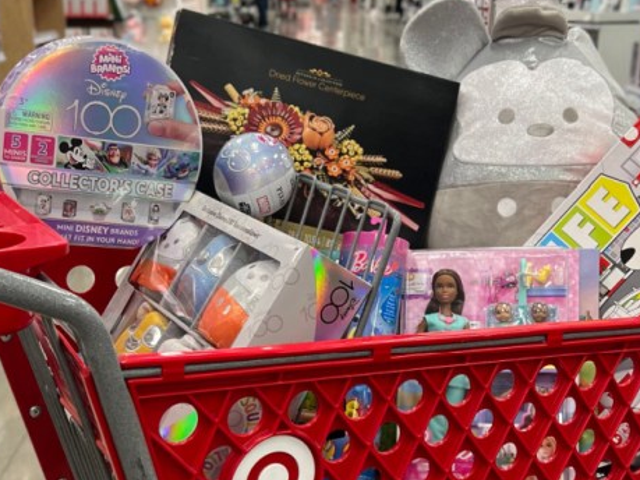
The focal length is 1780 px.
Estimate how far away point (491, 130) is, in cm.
226.2
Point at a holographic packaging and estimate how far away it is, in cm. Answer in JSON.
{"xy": [230, 288], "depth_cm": 190.7}
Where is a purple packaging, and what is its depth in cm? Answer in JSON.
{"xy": [95, 140], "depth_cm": 187.3}
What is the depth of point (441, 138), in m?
2.208
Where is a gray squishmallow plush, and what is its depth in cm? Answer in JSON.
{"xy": [515, 108], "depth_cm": 228.1}
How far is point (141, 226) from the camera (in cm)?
192.4
